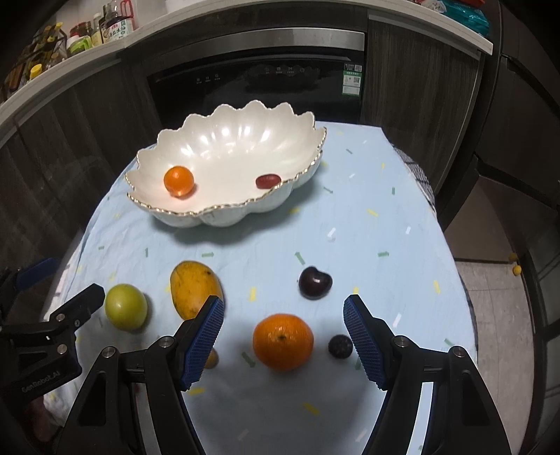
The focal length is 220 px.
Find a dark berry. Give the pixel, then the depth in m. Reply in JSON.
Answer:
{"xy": [341, 345], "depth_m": 0.156}

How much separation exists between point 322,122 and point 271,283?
369 millimetres

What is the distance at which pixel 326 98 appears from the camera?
0.44m

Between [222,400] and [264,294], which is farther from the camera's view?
[264,294]

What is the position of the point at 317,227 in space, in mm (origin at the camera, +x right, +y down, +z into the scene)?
(40, -15, 244)

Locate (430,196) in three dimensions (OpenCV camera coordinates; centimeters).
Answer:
(22.6, -6.7, 27.0)

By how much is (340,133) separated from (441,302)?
34.0 cm

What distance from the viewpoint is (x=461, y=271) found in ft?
2.24

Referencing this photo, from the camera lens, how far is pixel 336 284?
0.659 ft

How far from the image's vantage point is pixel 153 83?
0.41 metres

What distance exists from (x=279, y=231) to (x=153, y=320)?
0.17 meters

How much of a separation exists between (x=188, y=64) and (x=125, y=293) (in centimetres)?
55.8

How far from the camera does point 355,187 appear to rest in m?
0.28

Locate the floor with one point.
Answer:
(497, 280)

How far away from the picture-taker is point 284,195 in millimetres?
212

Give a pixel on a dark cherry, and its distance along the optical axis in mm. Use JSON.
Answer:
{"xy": [315, 281], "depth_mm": 182}

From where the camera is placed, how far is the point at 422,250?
0.21 meters

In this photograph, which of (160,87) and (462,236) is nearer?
(160,87)

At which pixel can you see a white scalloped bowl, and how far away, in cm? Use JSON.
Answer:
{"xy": [223, 218], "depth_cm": 19.8}

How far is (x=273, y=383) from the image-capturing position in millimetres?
150

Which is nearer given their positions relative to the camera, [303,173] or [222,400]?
[222,400]
